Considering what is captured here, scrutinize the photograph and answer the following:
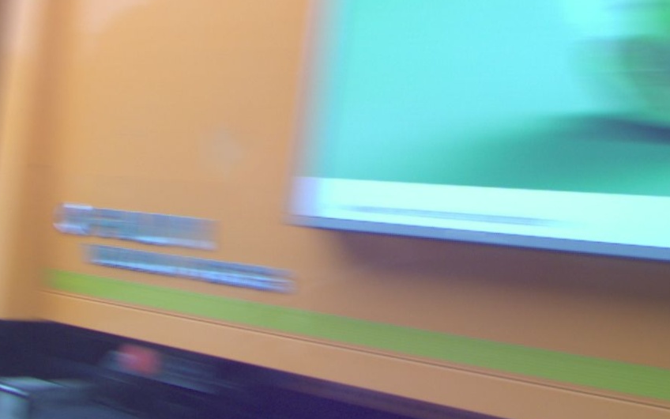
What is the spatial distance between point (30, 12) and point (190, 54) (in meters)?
0.70

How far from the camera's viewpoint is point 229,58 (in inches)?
67.3

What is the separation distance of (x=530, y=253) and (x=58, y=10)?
1.63 meters

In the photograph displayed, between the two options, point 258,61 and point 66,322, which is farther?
point 66,322

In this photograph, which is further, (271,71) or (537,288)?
(271,71)

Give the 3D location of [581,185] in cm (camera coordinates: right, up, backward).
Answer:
(43, 4, -134)

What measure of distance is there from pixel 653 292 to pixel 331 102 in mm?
647

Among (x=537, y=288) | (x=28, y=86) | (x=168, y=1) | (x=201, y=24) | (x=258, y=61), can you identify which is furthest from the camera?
(x=28, y=86)

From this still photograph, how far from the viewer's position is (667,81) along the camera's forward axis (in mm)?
1138

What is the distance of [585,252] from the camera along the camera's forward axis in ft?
3.70

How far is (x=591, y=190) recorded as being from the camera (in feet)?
4.12

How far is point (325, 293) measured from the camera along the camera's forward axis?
61.2 inches

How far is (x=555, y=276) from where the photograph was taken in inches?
55.0

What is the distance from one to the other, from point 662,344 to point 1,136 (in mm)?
1786

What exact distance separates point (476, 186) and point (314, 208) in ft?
1.06

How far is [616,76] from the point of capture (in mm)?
1156

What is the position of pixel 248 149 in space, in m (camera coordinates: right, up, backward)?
(-0.21, 0.14, -1.87)

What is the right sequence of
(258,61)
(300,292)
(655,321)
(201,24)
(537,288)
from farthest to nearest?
(201,24)
(258,61)
(300,292)
(655,321)
(537,288)

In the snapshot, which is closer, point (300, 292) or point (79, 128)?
point (300, 292)

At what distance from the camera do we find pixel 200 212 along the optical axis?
1766 mm

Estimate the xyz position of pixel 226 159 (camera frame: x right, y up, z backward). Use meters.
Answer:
(-0.24, 0.10, -1.73)

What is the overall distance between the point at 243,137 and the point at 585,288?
37.4 inches

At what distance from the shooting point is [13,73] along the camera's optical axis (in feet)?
7.28
